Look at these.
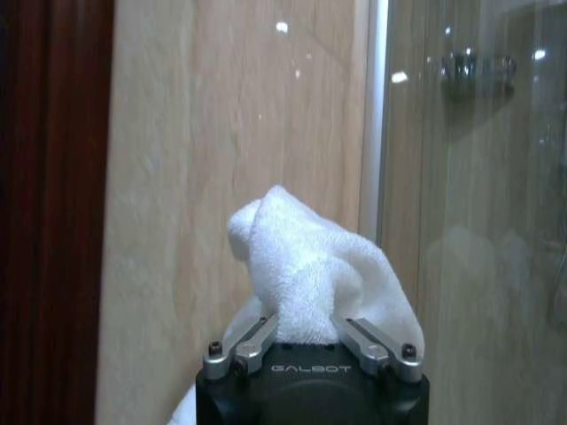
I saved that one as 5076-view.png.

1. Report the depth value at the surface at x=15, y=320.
19.9 cm from the camera.
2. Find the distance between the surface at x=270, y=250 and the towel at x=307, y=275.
About 2.7 cm apart.
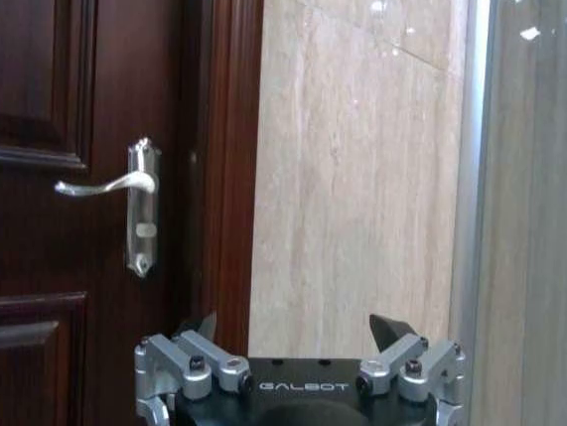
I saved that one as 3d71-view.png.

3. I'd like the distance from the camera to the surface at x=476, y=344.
65.7 cm, roughly.
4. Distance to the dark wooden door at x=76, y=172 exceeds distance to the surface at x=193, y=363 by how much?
About 28.3 cm further away.
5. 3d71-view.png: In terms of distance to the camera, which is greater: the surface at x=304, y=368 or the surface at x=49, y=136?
It's the surface at x=49, y=136.
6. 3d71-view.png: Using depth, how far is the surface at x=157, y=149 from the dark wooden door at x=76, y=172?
Just about 10.3 cm.
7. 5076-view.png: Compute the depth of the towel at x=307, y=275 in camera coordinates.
Estimated at 16.2 cm.
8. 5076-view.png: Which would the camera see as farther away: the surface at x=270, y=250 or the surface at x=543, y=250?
I'd go with the surface at x=543, y=250.
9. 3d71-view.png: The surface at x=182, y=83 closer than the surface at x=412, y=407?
no
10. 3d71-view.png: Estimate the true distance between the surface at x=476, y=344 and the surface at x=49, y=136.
About 77.8 cm.
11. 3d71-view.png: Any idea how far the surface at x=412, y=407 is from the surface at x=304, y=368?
Around 4.2 cm, point to point.
